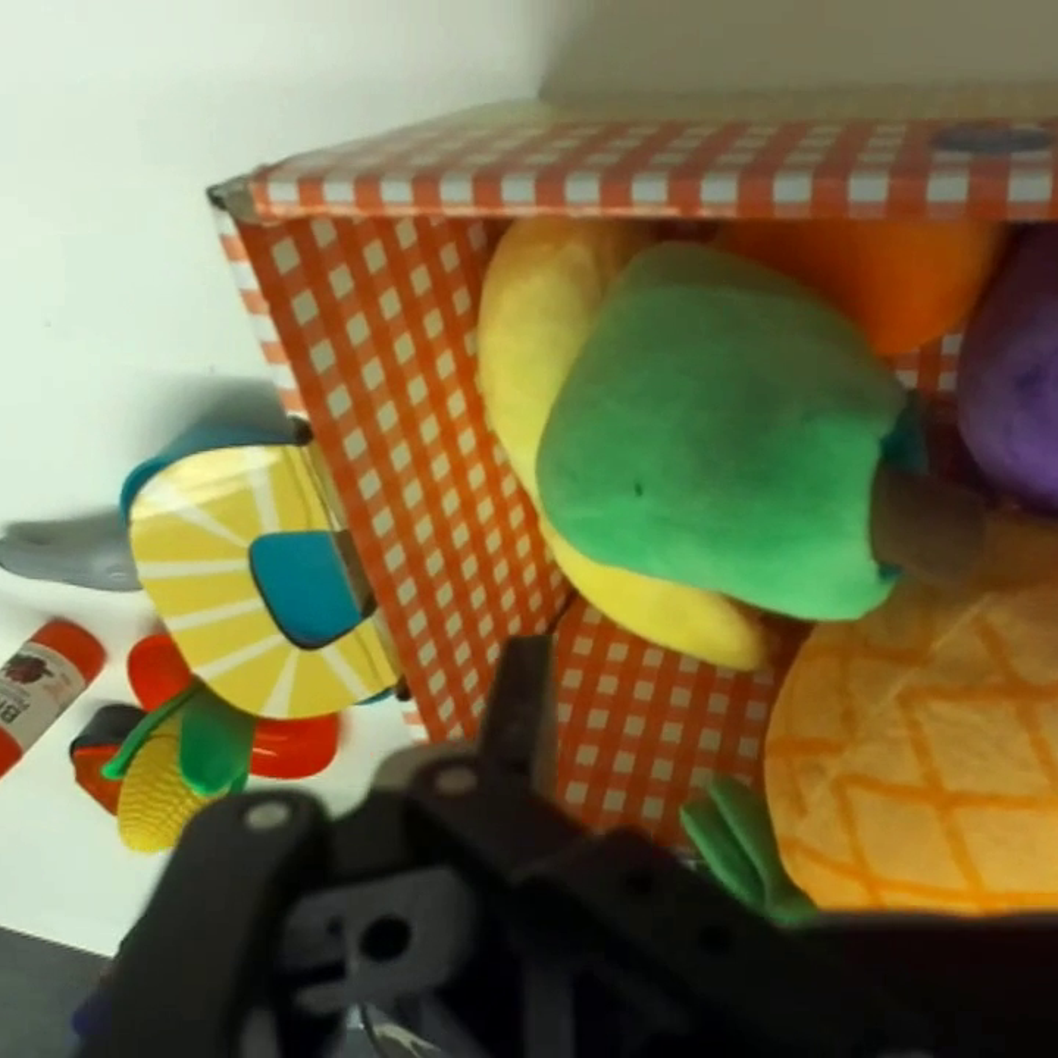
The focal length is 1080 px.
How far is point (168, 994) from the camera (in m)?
0.086
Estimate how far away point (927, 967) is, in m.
0.090
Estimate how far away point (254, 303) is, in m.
0.200
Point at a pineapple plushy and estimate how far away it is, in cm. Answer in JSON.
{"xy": [958, 795], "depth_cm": 18.9}
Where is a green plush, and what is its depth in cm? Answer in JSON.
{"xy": [723, 428], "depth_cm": 17.8}
